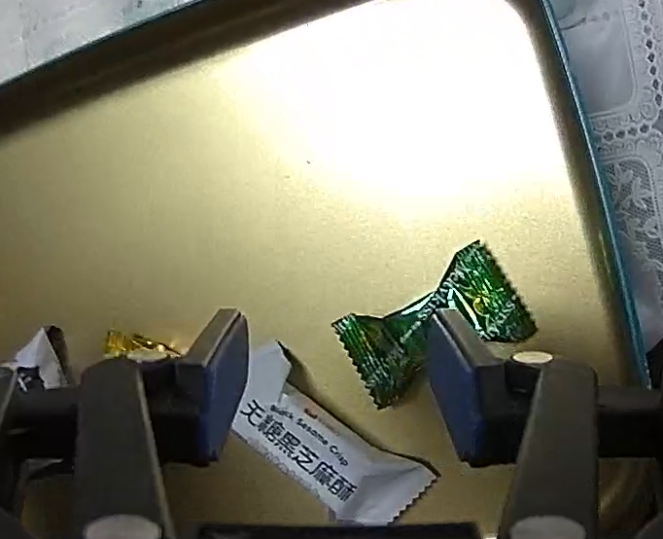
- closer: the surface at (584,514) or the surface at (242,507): the surface at (584,514)
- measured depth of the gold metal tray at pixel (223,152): 25.3 cm
